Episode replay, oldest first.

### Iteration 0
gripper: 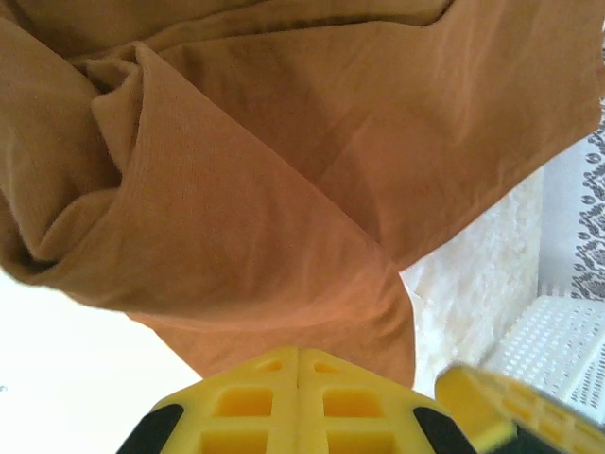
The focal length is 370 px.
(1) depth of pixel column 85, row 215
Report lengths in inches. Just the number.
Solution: 4
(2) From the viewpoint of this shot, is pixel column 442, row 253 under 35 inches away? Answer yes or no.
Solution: yes

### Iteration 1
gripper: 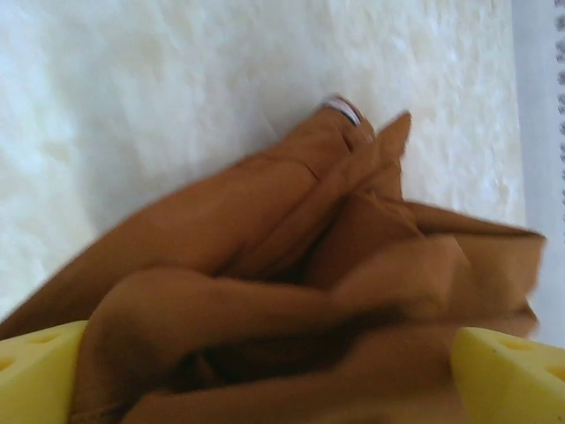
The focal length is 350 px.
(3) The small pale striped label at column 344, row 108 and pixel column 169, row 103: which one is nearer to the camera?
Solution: pixel column 169, row 103
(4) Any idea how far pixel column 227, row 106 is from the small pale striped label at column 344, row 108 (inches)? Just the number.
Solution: 4
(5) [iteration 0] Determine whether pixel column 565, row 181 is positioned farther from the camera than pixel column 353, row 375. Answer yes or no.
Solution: yes
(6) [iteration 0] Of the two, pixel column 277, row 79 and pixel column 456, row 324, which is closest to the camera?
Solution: pixel column 277, row 79

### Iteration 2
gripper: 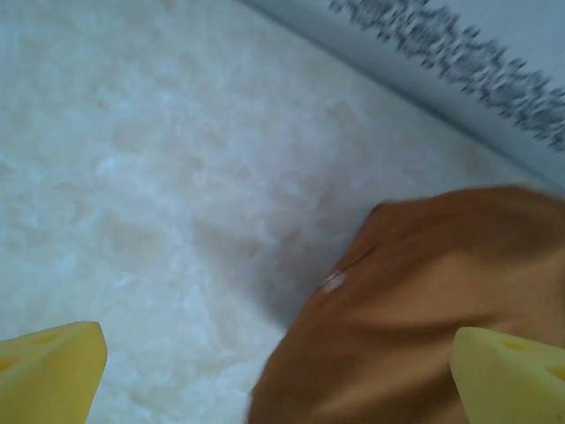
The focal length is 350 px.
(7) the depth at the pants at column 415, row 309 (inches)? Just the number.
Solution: 8
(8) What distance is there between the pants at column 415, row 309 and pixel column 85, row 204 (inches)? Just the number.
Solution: 11
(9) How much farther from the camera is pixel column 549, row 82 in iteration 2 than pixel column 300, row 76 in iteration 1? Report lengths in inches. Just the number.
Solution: 4
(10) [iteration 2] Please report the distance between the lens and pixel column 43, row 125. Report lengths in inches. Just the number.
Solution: 12
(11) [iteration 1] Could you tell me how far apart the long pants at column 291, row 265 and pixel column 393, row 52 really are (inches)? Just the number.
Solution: 9
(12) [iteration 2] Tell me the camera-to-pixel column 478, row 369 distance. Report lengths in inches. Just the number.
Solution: 3
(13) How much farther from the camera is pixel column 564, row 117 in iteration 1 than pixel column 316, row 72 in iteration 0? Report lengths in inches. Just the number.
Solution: 9
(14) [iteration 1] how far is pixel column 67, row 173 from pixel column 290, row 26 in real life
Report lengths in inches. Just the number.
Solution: 7
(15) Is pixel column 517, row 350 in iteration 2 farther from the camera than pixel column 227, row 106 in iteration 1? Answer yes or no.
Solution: no
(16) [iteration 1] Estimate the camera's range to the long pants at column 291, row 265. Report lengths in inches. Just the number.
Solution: 8
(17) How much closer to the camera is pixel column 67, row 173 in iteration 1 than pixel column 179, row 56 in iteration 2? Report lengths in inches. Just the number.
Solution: 6
